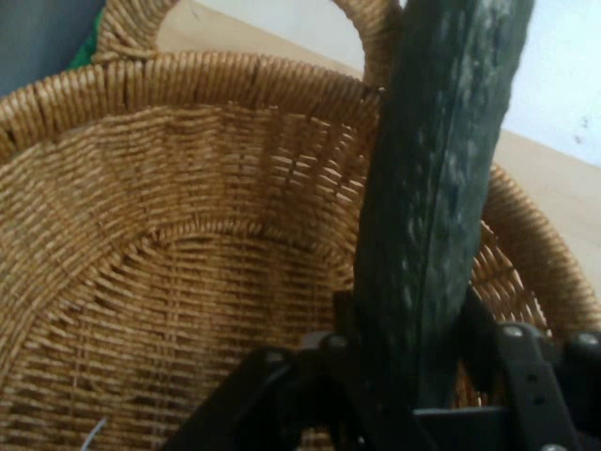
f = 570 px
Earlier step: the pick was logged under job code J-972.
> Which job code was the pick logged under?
The pick was logged under job code J-972.
> I need the actual distance from the cucumber at [440, 189] to the spot at [485, 85], not the on-screen one.
28 mm
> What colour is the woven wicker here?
The wicker is a golden brown.
> I'd like the distance from the camera to the spot at [457, 62].
140 mm
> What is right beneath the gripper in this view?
The gripper is over a woven basket.
> How far does the cucumber at [440, 189] lie from the point of view of this shot?
145 mm
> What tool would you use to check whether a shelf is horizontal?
A spirit level
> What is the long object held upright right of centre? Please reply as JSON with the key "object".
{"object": "cucumber"}
